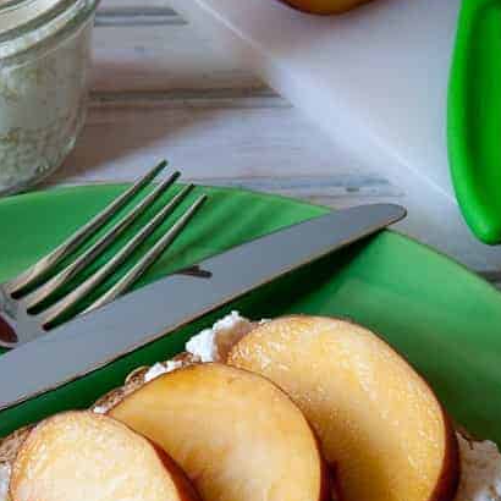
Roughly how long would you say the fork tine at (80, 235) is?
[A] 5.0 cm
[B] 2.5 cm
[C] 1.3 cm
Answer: [A]
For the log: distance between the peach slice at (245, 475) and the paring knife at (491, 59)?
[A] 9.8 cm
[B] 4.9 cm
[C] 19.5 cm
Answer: [C]
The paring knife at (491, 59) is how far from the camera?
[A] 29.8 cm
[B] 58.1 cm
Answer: [B]
